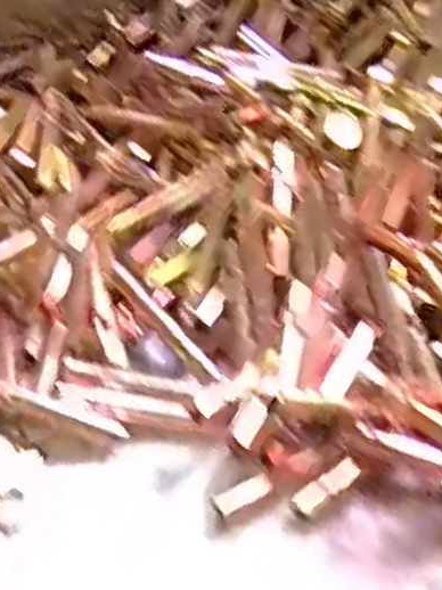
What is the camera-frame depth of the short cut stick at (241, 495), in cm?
37.9
